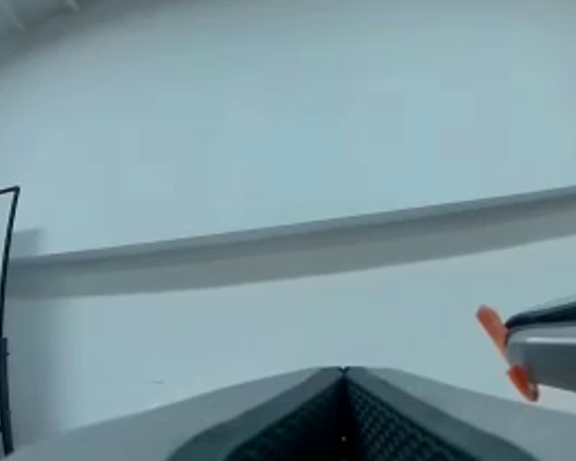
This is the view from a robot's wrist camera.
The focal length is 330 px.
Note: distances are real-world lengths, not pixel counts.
Q1. How far is point column 427, row 336 from point column 140, row 345?
A1. 103.5 centimeters

Q2. Camera distance of point column 411, row 109?
A2. 108.6 centimeters

Q3. Which of point column 427, row 336 or point column 140, row 345 is the shorter distance from the camera?
A3. point column 427, row 336

Q4. What's the distance to point column 217, row 106 from the camera position?
A4. 124.3 centimeters

Q5. For this image, determine the depth of point column 224, row 140.
A5. 119.5 centimeters

Q6. In this photo, does point column 175, row 230 lie less than 200 centimeters from the point the shot was taken from? (Y/N)
A6. Y

Q7. What is the depth value of point column 272, row 164?
A7. 112.9 centimeters

